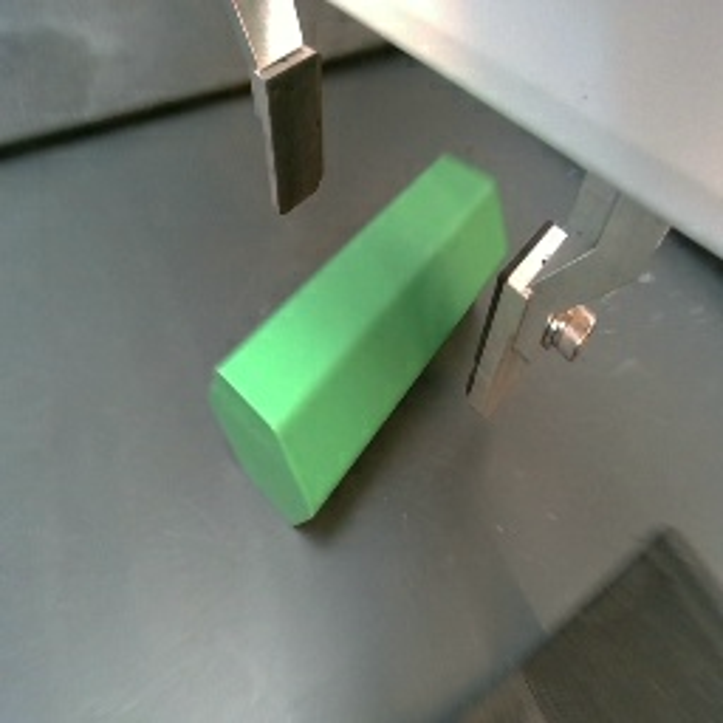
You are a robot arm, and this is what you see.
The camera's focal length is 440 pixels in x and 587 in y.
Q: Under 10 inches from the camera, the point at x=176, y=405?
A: Yes.
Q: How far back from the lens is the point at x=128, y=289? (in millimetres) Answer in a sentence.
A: From where the picture was taken, the point at x=128, y=289 is about 175 millimetres away.
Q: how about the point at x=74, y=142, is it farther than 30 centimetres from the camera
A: No.
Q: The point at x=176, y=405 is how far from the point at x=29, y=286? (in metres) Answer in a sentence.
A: Taking depth into account, the point at x=29, y=286 and the point at x=176, y=405 are 0.083 metres apart.
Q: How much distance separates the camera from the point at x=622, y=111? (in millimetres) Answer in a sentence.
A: The point at x=622, y=111 appears at a camera distance of 59 millimetres.
